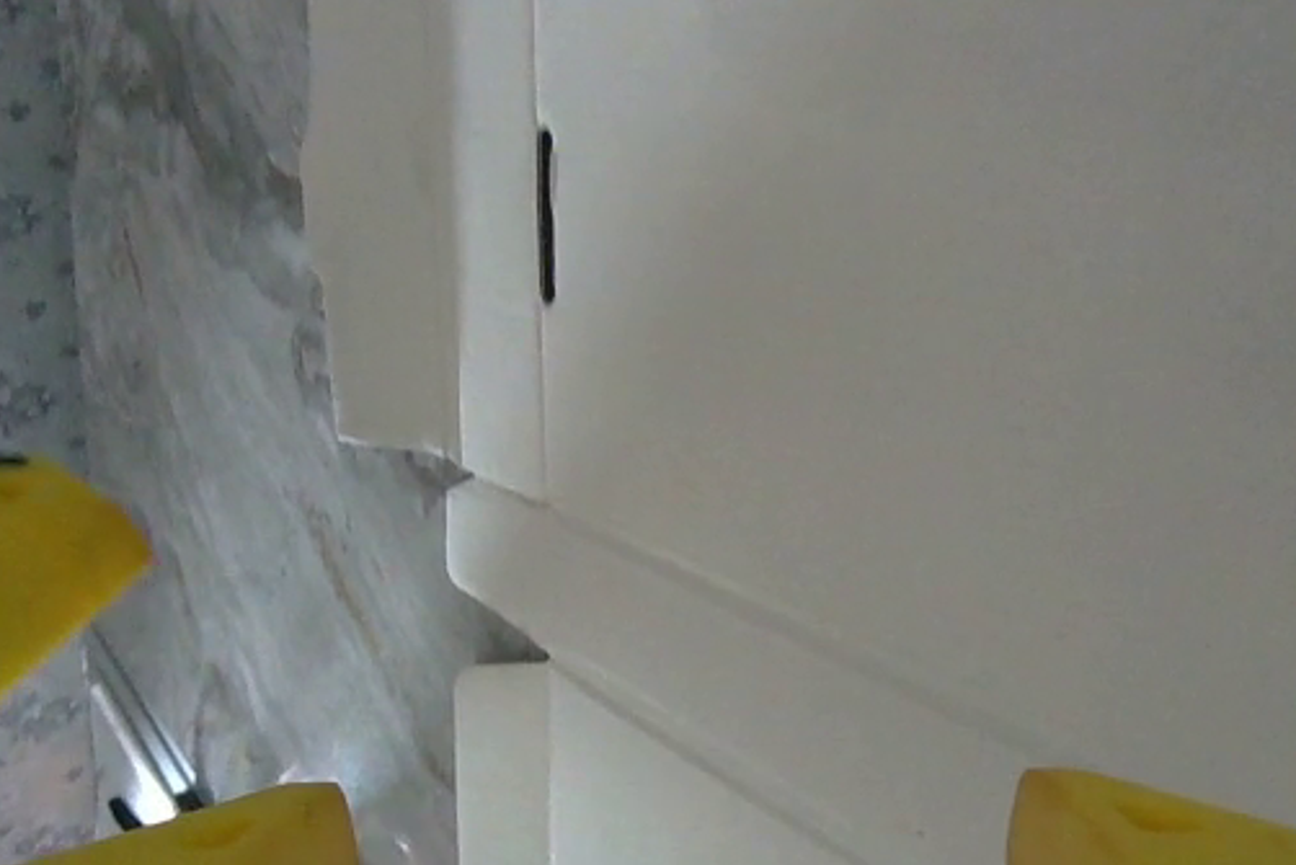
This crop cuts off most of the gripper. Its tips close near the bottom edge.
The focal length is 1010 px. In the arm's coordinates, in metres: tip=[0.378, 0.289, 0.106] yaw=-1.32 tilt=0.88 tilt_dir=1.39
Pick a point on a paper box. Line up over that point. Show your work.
Paper box: pixel (1005, 287)
Where the gripper would land: (1100, 628)
Gap right in the image ~ -0.015 m
Gap up in the image ~ 0.050 m
Image right, in the arm's axes = (cos(yaw), sin(yaw)) = (cos(-1.32), sin(-1.32)) = (0.248, -0.969)
Image up, in the arm's axes = (-sin(yaw), cos(yaw)) = (0.969, 0.248)
Move = gap right * image right + gap up * image up = -0.015 * (0.248, -0.969) + 0.050 * (0.969, 0.248) = (0.045, 0.027) m
Goal = tip + move = (0.378, 0.289) + (0.045, 0.027) = (0.423, 0.316) m
Distance to move = sqrt(0.045**2 + 0.027**2) = 0.052 m
Already lined up (within 0.02 m)? 0.052 >= 0.02, so no
